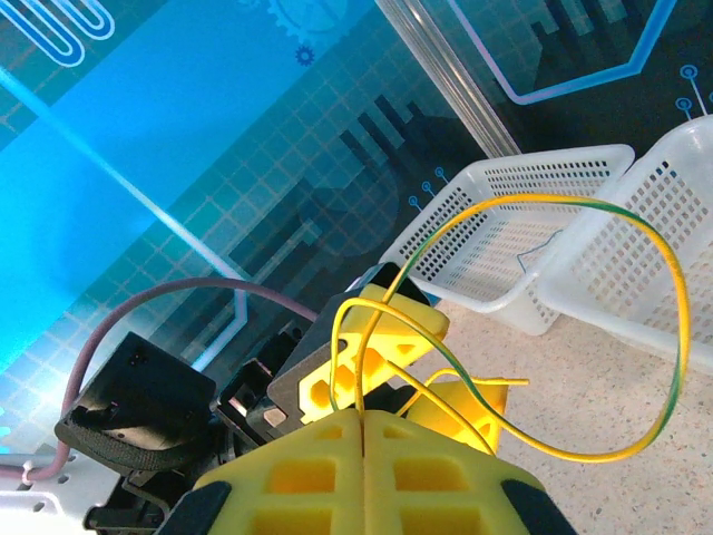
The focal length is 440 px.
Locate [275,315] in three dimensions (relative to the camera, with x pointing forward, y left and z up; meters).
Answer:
(0.721, 0.136, -0.072)

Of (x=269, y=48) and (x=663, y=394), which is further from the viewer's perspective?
(x=269, y=48)

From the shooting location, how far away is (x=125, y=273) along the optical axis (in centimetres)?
63.1

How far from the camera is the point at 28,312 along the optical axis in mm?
595

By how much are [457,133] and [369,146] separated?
0.572 ft

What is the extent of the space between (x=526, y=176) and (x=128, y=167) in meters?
0.586

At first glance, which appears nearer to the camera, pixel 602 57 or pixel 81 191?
pixel 602 57

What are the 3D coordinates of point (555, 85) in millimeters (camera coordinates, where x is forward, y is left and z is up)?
(631, -288, 272)

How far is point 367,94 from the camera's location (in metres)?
0.716

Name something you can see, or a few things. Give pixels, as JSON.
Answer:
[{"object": "yellow cable", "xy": [535, 200]}]

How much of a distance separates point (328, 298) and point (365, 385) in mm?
589

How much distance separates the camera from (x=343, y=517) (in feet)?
0.184

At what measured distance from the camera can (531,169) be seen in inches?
25.58

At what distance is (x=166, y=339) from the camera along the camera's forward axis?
2.187 feet

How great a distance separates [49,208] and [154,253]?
142mm

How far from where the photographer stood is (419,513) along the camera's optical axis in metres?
0.059

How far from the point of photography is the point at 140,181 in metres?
0.619
